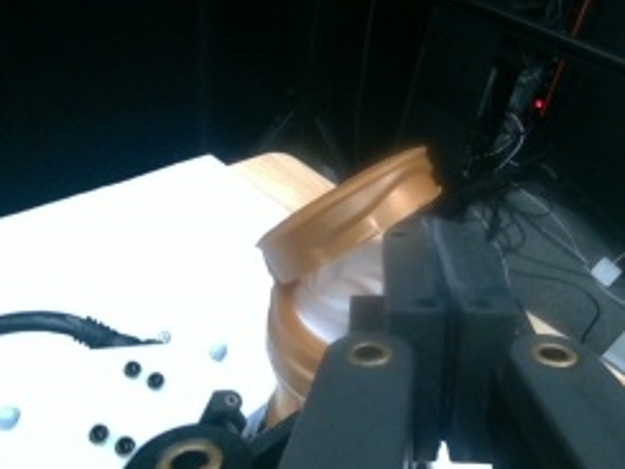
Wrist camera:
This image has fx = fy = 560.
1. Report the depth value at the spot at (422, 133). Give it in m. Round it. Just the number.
1.5
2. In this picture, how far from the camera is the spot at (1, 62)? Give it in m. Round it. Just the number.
0.9
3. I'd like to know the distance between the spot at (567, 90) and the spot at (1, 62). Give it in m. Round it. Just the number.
1.6
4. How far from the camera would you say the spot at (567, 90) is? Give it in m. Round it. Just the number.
1.8
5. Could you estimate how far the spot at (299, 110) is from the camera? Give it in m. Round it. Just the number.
1.4
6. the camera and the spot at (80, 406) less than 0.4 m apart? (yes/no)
yes
